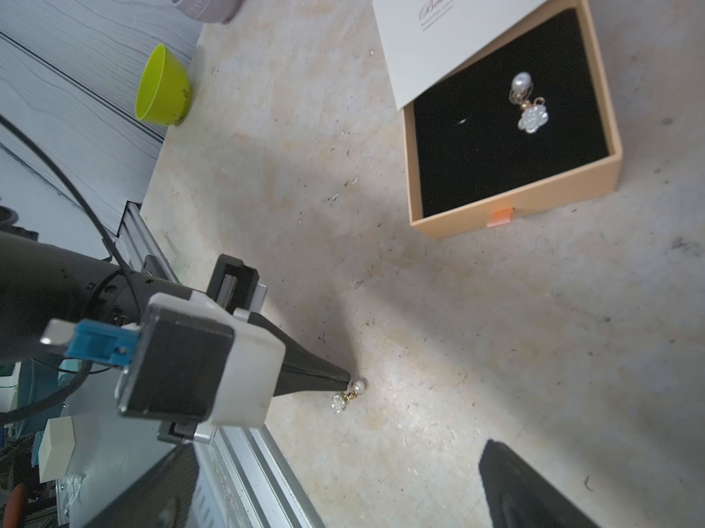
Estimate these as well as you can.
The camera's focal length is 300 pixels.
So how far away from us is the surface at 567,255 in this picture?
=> That's 0.149 m.
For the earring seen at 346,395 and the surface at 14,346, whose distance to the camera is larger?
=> The earring seen at 346,395 is farther.
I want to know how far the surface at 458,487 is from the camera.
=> The surface at 458,487 sits about 0.156 m away.
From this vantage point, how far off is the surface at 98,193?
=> It's roughly 0.579 m from the lens.
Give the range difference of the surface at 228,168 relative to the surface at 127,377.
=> Something like 0.298 m.
